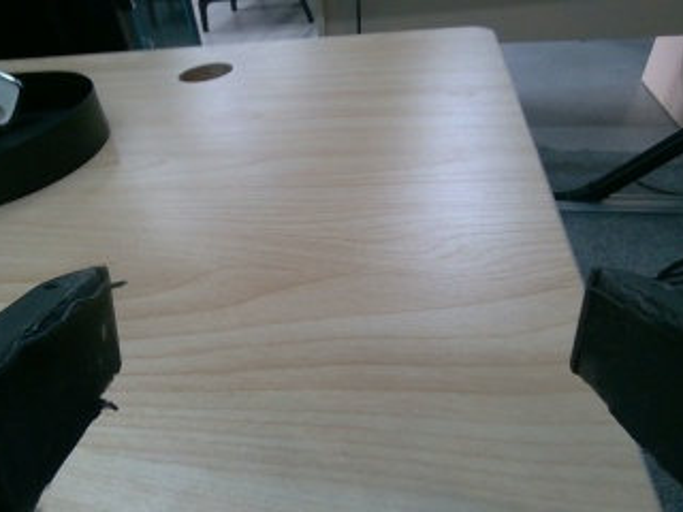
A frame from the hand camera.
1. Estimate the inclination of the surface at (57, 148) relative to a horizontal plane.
88 degrees
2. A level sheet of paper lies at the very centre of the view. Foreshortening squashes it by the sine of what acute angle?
40 degrees
